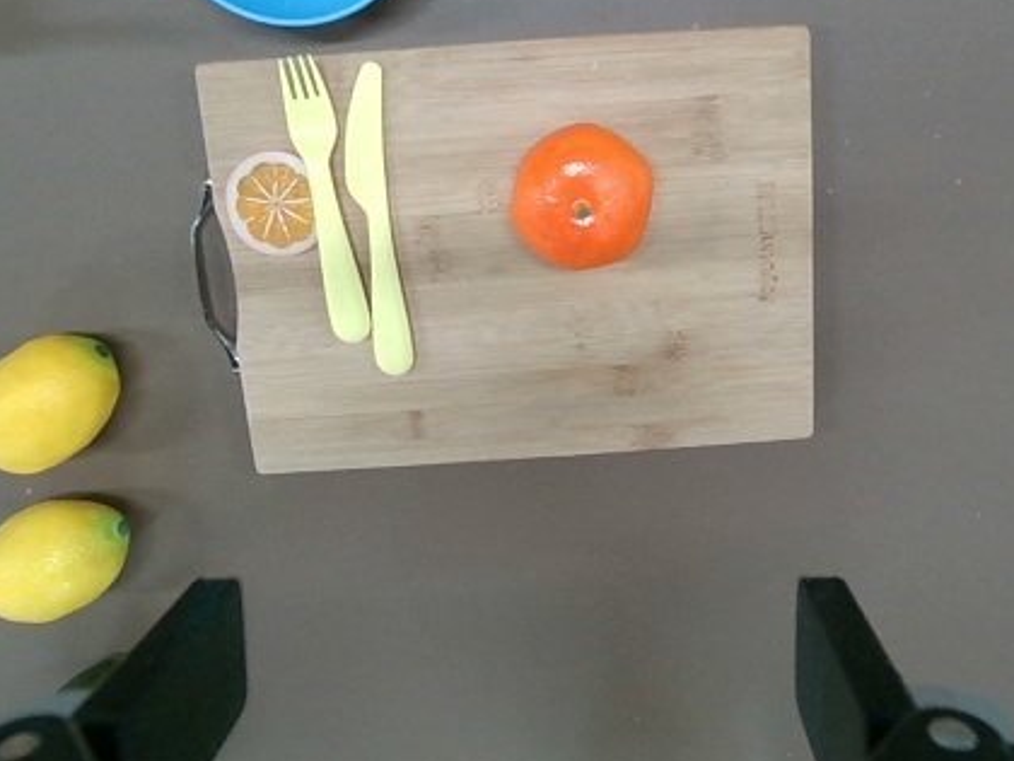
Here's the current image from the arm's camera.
(1) Jaw opening for the small round bright orange fruit at pixel (583, 196)?
1. 0.067 m
2. 0.106 m
3. 0.042 m
4. 0.167 m
Solution: 1
(2) What distance separates the small round bright orange fruit at pixel (583, 196) from the yellow utensil at pixel (310, 107)?
1. 0.157 m
2. 0.098 m
3. 0.254 m
4. 0.061 m
Solution: 1
